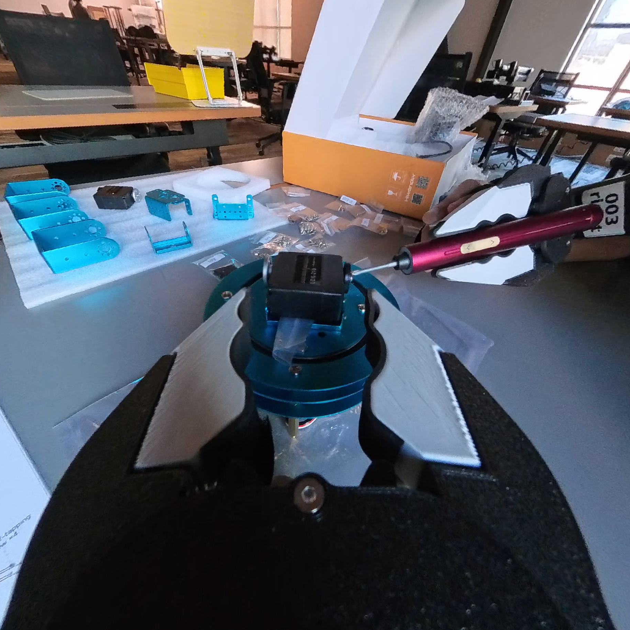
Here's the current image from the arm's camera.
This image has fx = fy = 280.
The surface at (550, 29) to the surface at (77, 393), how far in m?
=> 6.99
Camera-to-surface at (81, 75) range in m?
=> 1.36
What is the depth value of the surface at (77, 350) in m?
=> 0.22
